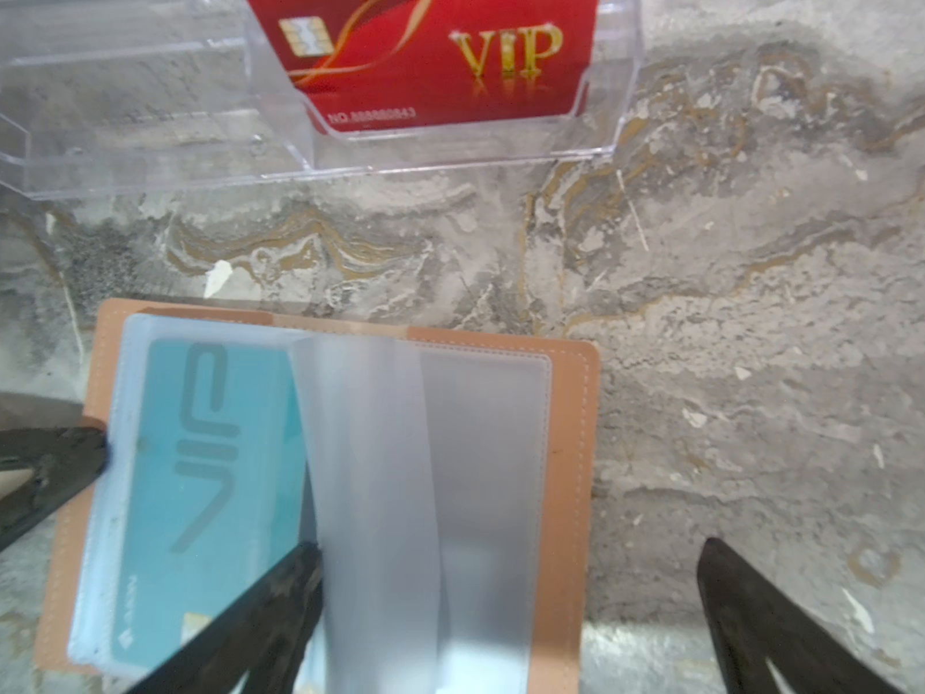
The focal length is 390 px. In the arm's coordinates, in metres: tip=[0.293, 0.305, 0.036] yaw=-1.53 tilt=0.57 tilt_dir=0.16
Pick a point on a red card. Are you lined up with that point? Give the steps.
Red card: at (437, 59)
Spot straight below the gripper: (507, 547)
Offset right in the image: about -0.018 m
Offset up in the image: about 0.126 m
Image right, in the arm's axes = (cos(yaw), sin(yaw)) = (cos(-1.53), sin(-1.53)) = (0.041, -0.999)
Image up, in the arm's axes = (-sin(yaw), cos(yaw)) = (0.999, 0.041)
Move = offset right * image right + offset up * image up = -0.018 * (0.041, -0.999) + 0.126 * (0.999, 0.041) = (0.125, 0.023) m
Goal = tip + move = (0.293, 0.305) + (0.125, 0.023) = (0.418, 0.328) m
Length of the move = sqrt(0.125^2 + 0.023^2) = 0.127 m
Lined up (within 0.02 m)? 0.127 >= 0.02, so no
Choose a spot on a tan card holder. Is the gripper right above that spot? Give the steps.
Tan card holder: at (572, 457)
Spot straight below the gripper: (507, 547)
Offset right in the image: about 0.018 m
Offset up in the image: about 0.022 m
Image right, in the arm's axes = (cos(yaw), sin(yaw)) = (cos(-1.53), sin(-1.53)) = (0.041, -0.999)
Image up, in the arm's axes = (-sin(yaw), cos(yaw)) = (0.999, 0.041)
Move = offset right * image right + offset up * image up = 0.018 * (0.041, -0.999) + 0.022 * (0.999, 0.041) = (0.023, -0.017) m
Goal = tip + move = (0.293, 0.305) + (0.023, -0.017) = (0.316, 0.288) m
Length of the move = sqrt(0.023^2 + (-0.017)^2) = 0.029 m
Lined up (within 0.02 m)? 0.029 >= 0.02, so no
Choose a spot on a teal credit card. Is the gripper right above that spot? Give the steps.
Teal credit card: at (215, 469)
Spot straight below the gripper: (507, 547)
Offset right in the image: about -0.083 m
Offset up in the image: about 0.017 m
Image right, in the arm's axes = (cos(yaw), sin(yaw)) = (cos(-1.53), sin(-1.53)) = (0.041, -0.999)
Image up, in the arm's axes = (-sin(yaw), cos(yaw)) = (0.999, 0.041)
Move = offset right * image right + offset up * image up = -0.083 * (0.041, -0.999) + 0.017 * (0.999, 0.041) = (0.014, 0.084) m
Goal = tip + move = (0.293, 0.305) + (0.014, 0.084) = (0.307, 0.389) m
Length of the move = sqrt(0.014^2 + 0.084^2) = 0.085 m
Lined up (within 0.02 m)? 0.085 >= 0.02, so no
